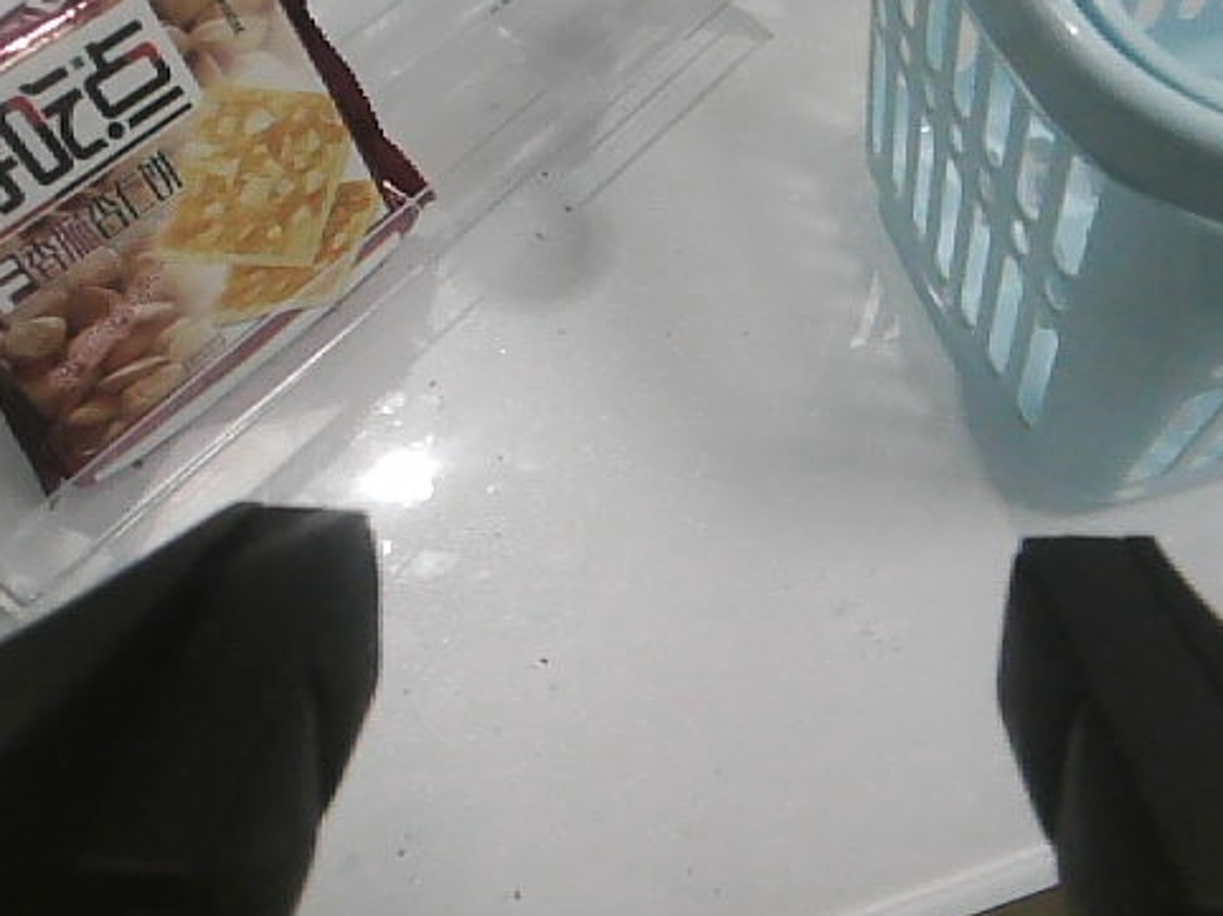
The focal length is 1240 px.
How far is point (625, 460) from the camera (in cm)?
38.6
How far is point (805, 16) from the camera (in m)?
0.512
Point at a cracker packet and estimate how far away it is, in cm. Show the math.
Location: (145, 171)
Endpoints: (24, 2), (259, 361)
Apparent span = √((259 − 24)² + (361 − 2)²) = 429 px
Real span ≈ 12.0 cm
Depth = focal length × real span ÷ apparent span = 1240 × 12.0 ÷ 429 = 34.7 cm
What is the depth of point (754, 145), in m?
0.468
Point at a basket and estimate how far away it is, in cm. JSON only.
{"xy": [1196, 107], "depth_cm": 22.0}
